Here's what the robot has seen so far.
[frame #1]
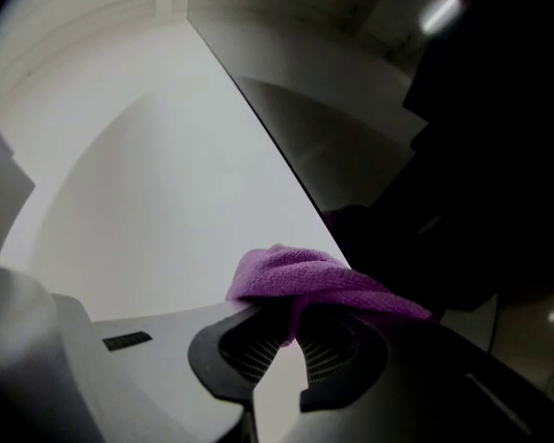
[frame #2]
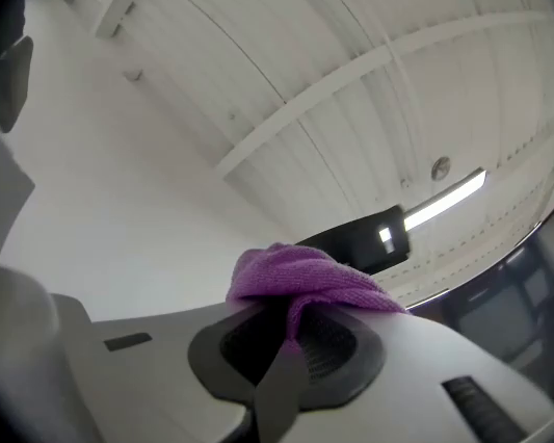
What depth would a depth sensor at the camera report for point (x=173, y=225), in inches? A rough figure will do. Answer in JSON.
{"value_in": 29}

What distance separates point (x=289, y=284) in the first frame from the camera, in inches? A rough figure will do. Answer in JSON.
{"value_in": 3}

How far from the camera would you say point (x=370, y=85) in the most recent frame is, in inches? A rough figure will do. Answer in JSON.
{"value_in": 29}

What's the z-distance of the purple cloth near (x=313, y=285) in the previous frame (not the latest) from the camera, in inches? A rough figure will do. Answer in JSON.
{"value_in": 3}

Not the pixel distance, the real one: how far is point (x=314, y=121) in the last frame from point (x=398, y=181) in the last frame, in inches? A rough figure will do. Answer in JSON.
{"value_in": 39}

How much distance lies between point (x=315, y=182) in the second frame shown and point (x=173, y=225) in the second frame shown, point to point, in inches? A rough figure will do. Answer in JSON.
{"value_in": 45}

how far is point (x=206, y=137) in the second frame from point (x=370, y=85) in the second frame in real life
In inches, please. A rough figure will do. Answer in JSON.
{"value_in": 52}

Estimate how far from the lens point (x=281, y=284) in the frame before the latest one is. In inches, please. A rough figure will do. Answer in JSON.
{"value_in": 3}

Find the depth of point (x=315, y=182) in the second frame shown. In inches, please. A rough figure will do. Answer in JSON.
{"value_in": 53}

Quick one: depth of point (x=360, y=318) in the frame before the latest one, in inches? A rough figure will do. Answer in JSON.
{"value_in": 3}

